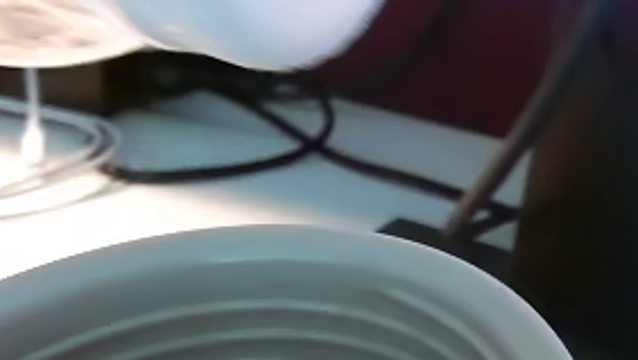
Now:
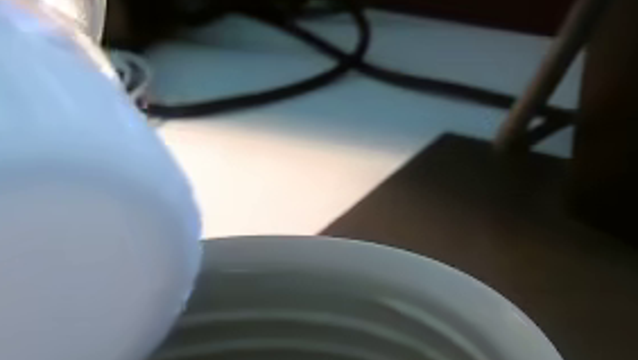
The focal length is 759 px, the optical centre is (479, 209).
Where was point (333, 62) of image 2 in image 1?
[297, 144]
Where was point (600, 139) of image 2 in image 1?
[541, 231]
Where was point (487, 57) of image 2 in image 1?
[442, 153]
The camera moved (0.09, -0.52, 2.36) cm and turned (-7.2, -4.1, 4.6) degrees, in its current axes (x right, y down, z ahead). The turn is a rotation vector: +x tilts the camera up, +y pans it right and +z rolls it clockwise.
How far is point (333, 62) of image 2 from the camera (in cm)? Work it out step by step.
Match in image 1: (297, 144)
Lens distortion: small
Without the rotation = (297, 144) rotated by (7.2, 4.1, -4.6) degrees = (342, 61)
Parallax in x = 342 − 333 = 9 px, too small to triangulate
Depth by eye ≈ 43.1 cm
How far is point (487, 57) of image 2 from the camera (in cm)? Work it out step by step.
Match in image 1: (442, 153)
Lens distortion: small
Without the rotation = (442, 153) rotated by (7.2, 4.1, -4.6) degrees = (488, 57)
Parallax in x = 488 − 487 = 1 px, too small to triangulate
Depth by eye ≈ 44.1 cm
